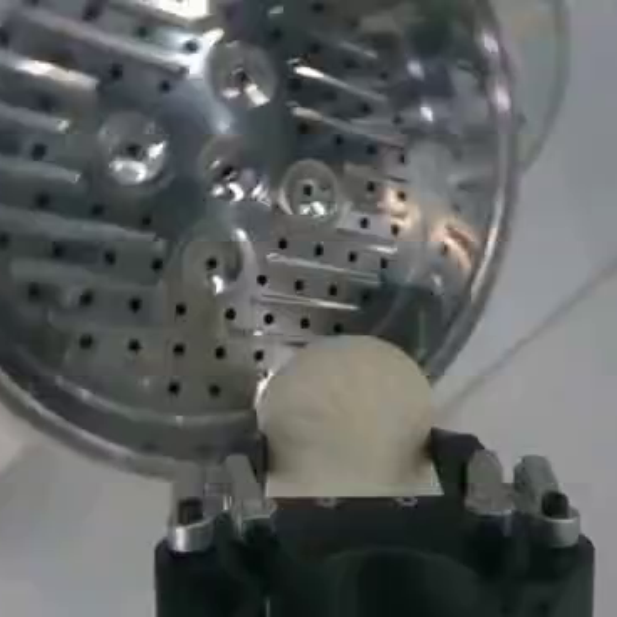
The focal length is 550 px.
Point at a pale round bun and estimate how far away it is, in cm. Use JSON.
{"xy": [344, 409], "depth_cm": 19.7}
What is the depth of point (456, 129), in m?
0.332
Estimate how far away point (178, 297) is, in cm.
30.3
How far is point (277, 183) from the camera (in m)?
0.318
